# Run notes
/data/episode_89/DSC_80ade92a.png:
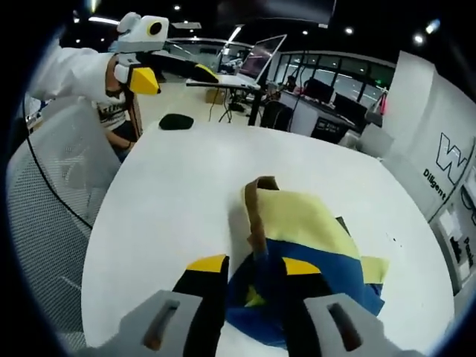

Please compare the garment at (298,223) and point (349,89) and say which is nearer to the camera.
The garment at (298,223).

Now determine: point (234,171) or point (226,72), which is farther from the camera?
Point (226,72).

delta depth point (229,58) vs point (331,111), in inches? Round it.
84 inches.

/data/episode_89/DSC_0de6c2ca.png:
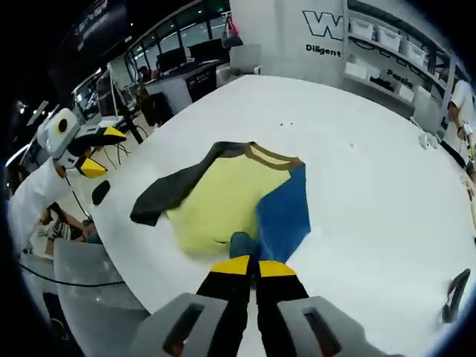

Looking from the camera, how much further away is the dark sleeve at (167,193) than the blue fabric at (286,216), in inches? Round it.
2 inches.

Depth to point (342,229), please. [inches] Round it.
10 inches.

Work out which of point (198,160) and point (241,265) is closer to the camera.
Point (241,265).

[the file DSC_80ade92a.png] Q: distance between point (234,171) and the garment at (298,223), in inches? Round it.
7 inches.

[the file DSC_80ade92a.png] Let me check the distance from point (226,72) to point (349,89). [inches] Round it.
131 inches.

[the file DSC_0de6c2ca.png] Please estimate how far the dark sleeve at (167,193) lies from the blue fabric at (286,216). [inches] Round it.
10 inches.

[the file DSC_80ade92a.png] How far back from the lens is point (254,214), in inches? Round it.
6 inches.

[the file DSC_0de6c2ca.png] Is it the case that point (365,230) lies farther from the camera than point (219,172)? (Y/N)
N.

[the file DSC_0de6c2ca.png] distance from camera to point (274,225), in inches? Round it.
10 inches.

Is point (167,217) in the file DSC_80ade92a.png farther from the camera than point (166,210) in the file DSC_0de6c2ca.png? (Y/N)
N.

